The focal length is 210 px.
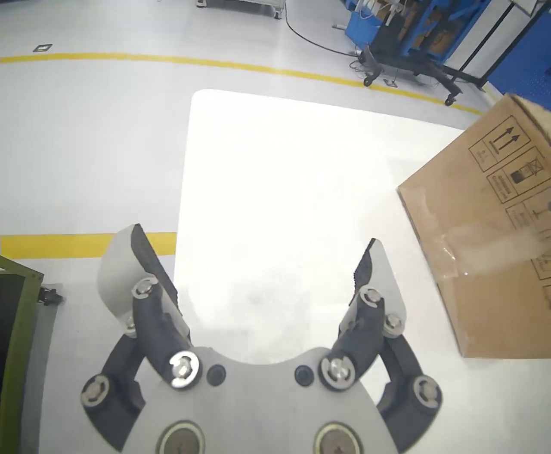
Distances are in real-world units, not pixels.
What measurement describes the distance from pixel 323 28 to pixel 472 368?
3.370 meters

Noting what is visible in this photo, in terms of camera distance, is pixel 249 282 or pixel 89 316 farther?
pixel 89 316

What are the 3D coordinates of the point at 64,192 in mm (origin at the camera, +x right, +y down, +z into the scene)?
(-885, -169, 867)

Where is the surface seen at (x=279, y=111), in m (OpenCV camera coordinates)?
(0.026, -0.201, 0.342)

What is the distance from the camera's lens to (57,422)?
532 millimetres

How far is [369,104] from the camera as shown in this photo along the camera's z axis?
166.1 cm

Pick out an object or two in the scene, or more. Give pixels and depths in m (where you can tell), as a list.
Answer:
- box [495, 240]
- bench [280, 171]: 0.285 m

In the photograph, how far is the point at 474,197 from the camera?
0.686 feet

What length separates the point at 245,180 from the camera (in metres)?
0.267

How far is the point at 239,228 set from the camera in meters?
0.236

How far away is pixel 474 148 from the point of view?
0.206 meters

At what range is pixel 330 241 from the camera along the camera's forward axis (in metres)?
0.253

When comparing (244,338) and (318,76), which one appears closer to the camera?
(244,338)

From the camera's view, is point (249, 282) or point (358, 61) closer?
point (249, 282)

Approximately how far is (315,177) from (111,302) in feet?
0.899

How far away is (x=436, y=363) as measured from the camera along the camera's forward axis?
0.211 metres

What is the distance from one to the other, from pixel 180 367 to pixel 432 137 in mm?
560

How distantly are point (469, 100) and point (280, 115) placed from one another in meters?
3.230
